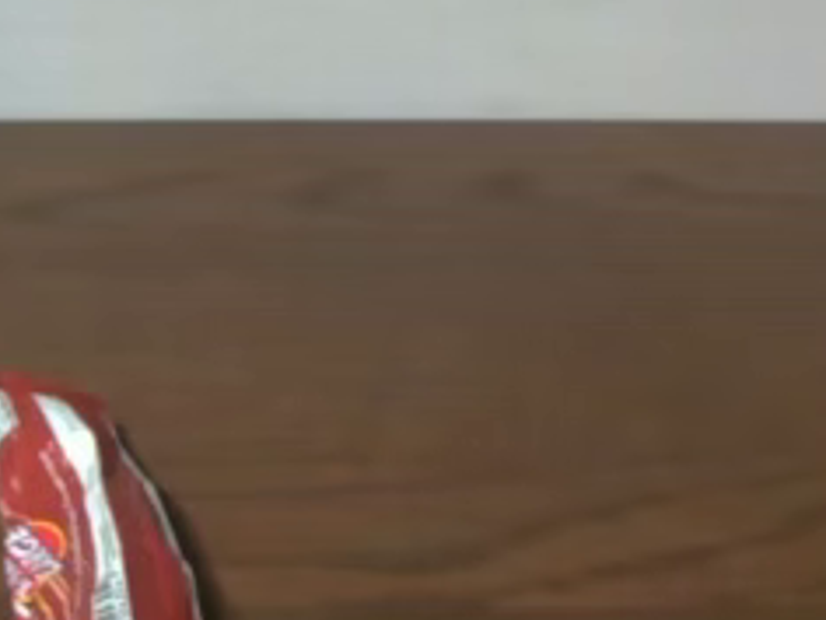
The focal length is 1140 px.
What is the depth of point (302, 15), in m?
0.57
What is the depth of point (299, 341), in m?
0.42
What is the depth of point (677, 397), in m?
0.39
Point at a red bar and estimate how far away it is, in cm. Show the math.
Position in the image: (99, 593)
Edges: (11, 600), (194, 570)
Size in pixels = sqrt((194 - 11)**2 + (600 - 570)**2) = 185 px
Real size ~ 4.7 cm
Distance from the camera = focal length * real size / size in pixels = 1140 * 4.7 / 185 = 29.0 cm
